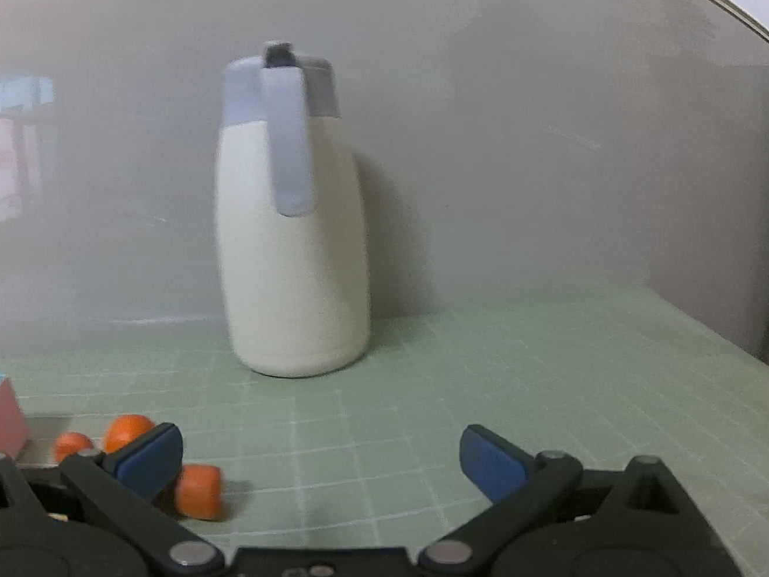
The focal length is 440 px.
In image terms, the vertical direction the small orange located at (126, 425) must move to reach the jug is up.
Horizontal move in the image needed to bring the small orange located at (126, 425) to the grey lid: right.
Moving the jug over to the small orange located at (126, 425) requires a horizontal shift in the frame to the left.
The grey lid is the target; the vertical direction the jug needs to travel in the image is up.
